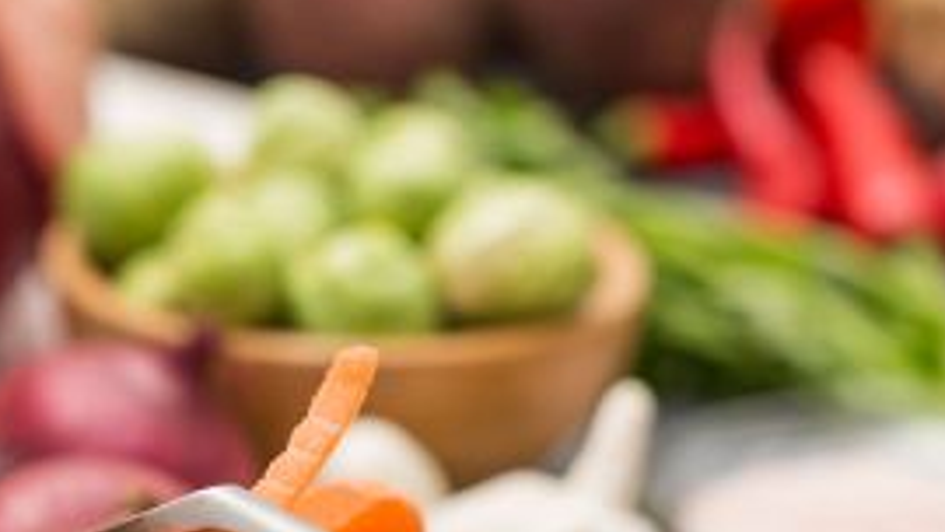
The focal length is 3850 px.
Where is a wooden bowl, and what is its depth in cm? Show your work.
Position in the image: (421, 372)
Opposite edges: (71, 323), (610, 379)
Apparent size = √((610 − 71)² + (379 − 323)²) = 542 px
Real size ≈ 15.3 cm
Depth = focal length × real size ÷ apparent size = 3850 × 15.3 ÷ 542 = 108.7 cm
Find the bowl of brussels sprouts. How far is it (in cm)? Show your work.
Position in the image: (358, 274)
Opposite edges: (64, 204), (638, 330)
Apparent size = √((638 − 64)² + (330 − 204)²) = 588 px
Real size ≈ 16.8 cm
Depth = focal length × real size ÷ apparent size = 3850 × 16.8 ÷ 588 = 110.0 cm
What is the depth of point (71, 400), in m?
1.017
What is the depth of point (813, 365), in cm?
119.3
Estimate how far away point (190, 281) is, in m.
1.084
